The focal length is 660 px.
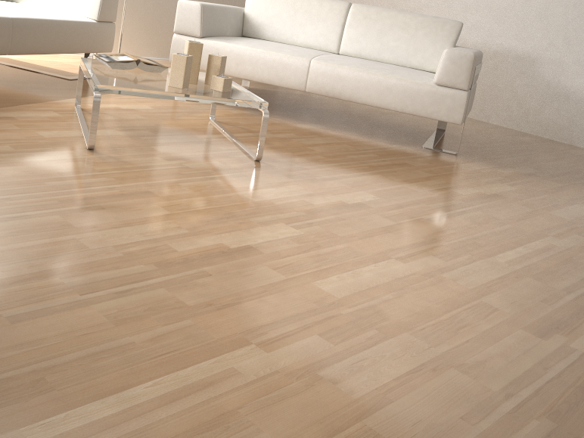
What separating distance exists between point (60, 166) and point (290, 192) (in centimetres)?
80

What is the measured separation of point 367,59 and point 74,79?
1813 mm

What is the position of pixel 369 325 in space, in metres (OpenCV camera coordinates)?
(0.17, 0.23, 1.53)

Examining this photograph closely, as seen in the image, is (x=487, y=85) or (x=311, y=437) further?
(x=487, y=85)

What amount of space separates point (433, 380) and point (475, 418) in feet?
0.40

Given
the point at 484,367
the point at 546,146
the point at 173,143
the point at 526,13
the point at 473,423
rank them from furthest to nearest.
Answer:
1. the point at 526,13
2. the point at 546,146
3. the point at 173,143
4. the point at 484,367
5. the point at 473,423

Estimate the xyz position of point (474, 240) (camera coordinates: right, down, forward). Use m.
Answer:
(0.61, 0.07, 2.25)

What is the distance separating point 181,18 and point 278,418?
123 inches

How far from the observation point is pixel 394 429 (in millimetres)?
1191

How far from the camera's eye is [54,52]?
3449 millimetres

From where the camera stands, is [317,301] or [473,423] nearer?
[473,423]

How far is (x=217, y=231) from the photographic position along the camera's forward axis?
192 cm

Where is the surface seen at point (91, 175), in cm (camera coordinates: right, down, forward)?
(-67, -15, 222)

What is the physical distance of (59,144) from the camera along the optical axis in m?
2.50

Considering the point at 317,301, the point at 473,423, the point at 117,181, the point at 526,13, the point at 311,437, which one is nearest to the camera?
the point at 311,437

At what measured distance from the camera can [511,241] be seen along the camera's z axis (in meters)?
2.31

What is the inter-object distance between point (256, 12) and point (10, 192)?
2760mm

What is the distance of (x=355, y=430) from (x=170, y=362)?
35 centimetres

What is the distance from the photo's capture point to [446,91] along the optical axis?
3.45 m

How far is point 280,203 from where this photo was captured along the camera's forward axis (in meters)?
2.27

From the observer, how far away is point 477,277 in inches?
76.2

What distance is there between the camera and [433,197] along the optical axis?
2.69 metres

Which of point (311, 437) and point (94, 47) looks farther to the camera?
point (94, 47)
